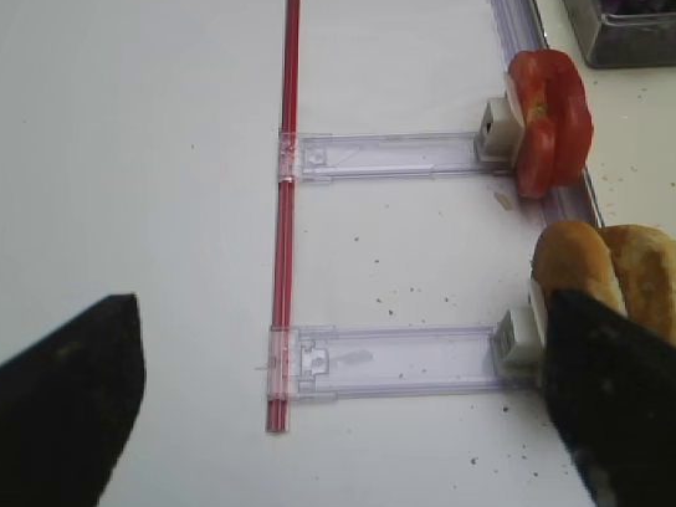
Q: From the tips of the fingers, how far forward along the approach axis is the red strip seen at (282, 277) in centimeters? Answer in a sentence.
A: The axial distance from the jaws to the red strip seen at (282, 277) is 21.5 cm.
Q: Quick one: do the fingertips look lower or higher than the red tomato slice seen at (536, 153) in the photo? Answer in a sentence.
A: In the photo, the fingertips appear lower than the red tomato slice seen at (536, 153).
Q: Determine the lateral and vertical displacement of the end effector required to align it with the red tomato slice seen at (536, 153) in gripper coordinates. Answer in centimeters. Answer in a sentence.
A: The alignment correction needed for the red tomato slice seen at (536, 153) in the tool frame is 11.1 cm to the right and 3.4 cm down.
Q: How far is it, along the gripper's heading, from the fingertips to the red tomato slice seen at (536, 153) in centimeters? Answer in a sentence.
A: Along the tool axis, the red tomato slice seen at (536, 153) sits beyond the tool tip by 22.3 cm.
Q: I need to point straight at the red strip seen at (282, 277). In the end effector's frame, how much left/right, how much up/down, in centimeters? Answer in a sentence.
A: Aligning the claw with the red strip seen at (282, 277) in the end effector's frame takes 3.3 cm to the left and 10.7 cm down.
